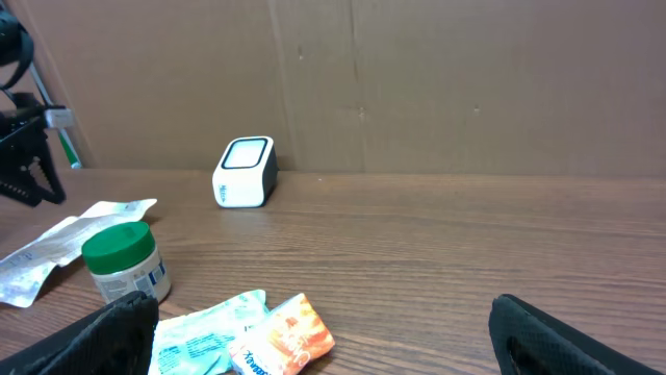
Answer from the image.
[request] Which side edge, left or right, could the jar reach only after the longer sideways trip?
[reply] right
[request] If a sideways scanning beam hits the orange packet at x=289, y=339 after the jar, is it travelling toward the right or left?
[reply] right
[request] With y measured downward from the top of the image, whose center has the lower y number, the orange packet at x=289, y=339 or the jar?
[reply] the jar
